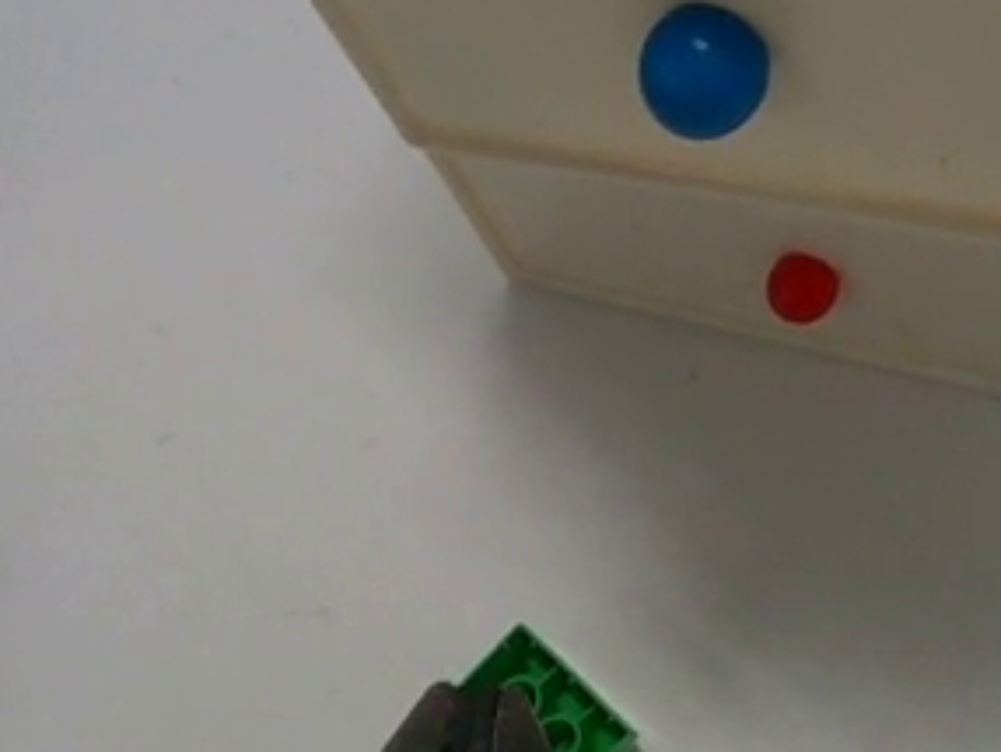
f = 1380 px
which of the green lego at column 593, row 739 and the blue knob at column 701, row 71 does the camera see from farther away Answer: the green lego
